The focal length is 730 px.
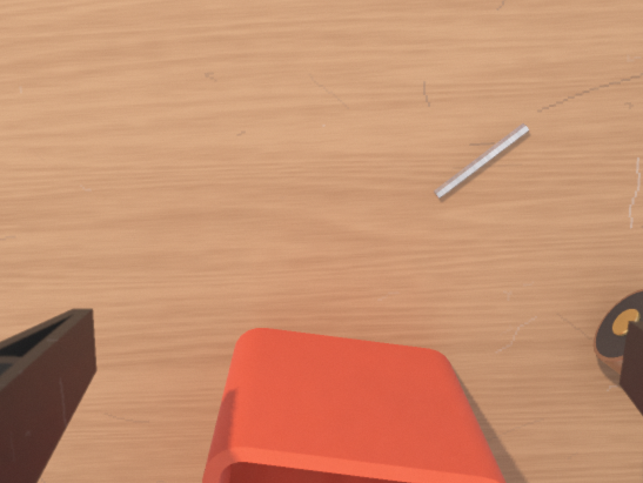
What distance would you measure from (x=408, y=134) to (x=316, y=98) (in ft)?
0.094

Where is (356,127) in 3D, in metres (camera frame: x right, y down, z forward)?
(0.010, -0.033, 0.212)

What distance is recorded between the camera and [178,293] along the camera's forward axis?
0.224 meters

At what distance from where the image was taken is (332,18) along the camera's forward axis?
0.205m

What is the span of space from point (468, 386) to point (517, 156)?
7.4cm

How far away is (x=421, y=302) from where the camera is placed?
226mm

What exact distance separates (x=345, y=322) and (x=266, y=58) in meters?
0.083

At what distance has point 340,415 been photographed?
0.178 metres

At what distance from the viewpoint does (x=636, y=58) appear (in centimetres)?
20.9

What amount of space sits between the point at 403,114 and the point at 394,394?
7.9 centimetres

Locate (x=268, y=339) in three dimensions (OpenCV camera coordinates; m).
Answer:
(-0.016, 0.029, 0.219)

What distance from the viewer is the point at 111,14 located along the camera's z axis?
0.666 feet

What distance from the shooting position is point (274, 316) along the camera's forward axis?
22.6 cm

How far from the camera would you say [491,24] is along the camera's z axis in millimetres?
206
